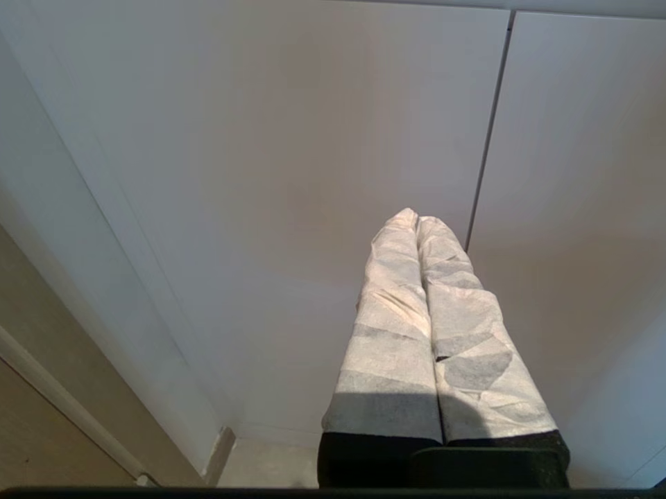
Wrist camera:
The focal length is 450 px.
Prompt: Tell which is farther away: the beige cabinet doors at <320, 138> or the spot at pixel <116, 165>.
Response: the spot at pixel <116, 165>

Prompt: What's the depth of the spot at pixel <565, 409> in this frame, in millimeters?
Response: about 807 millimeters

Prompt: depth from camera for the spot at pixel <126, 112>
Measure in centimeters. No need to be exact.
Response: about 54 centimeters

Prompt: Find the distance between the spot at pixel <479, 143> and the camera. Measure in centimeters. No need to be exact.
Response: about 47 centimeters

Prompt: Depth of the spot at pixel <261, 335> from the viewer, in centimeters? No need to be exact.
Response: about 82 centimeters

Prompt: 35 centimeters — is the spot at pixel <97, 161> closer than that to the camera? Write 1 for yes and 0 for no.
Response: 0

